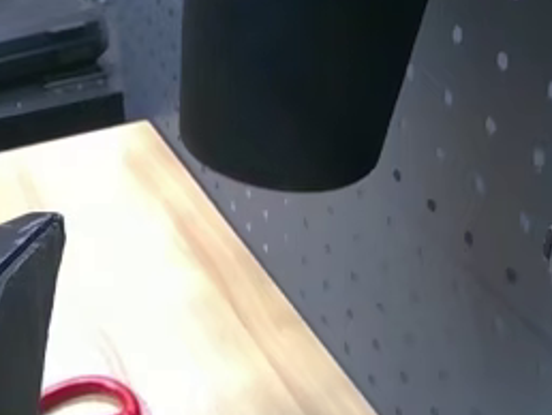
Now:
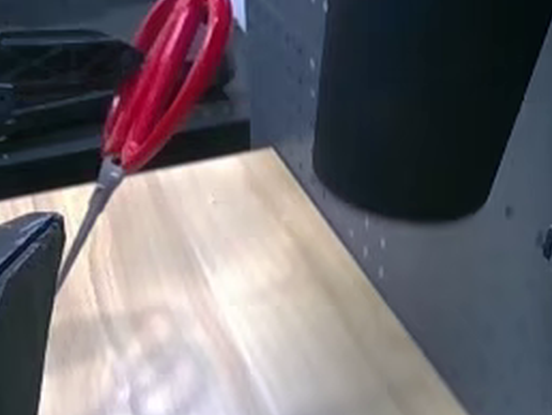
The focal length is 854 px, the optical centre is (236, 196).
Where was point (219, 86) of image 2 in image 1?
[92, 58]
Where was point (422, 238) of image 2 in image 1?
[307, 208]
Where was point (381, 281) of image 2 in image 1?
[266, 256]
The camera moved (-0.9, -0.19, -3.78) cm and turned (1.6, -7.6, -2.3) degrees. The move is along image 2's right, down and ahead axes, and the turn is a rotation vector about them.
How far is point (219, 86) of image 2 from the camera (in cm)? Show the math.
Same point in image 1: (92, 58)
Lens distortion: small
With the camera's turn undone = (92, 58) rotated by (-1.6, 7.6, 2.3) degrees = (212, 81)
Shift in x = 212 - 219 = -7 px, too small to triangulate
Depth ≈ 105.7 cm
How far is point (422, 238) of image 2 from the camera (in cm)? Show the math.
Same point in image 1: (307, 208)
Lens distortion: small
With the camera's turn undone = (307, 208) rotated by (-1.6, 7.6, 2.3) degrees = (422, 238)
Shift in x = 422 - 422 = 0 px, too small to triangulate
Depth ≈ 47.1 cm
